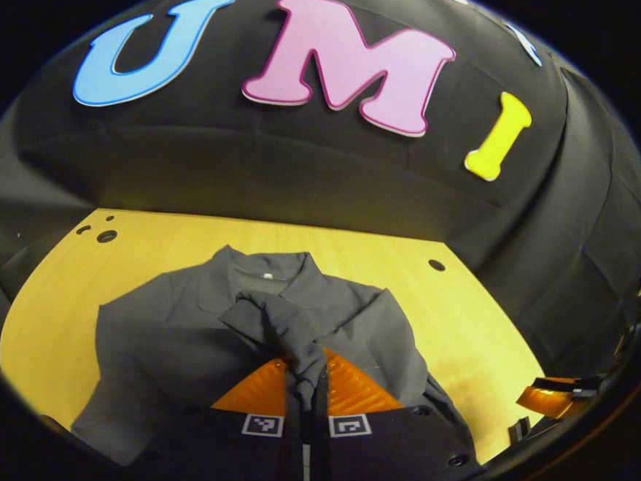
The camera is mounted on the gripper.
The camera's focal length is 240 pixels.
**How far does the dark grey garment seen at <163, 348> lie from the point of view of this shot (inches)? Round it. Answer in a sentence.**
Its depth is about 9 inches.

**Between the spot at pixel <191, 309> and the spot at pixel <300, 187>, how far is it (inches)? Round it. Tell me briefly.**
Roughly 14 inches.

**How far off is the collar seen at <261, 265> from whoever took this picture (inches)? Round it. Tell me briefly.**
17 inches from the camera.

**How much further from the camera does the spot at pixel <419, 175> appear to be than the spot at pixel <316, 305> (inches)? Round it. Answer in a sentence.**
The spot at pixel <419, 175> is farther by 4 inches.

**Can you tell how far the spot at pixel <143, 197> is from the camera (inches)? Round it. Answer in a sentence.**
Its depth is about 18 inches.

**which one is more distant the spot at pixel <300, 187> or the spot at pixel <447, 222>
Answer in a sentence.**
It's the spot at pixel <447, 222>.

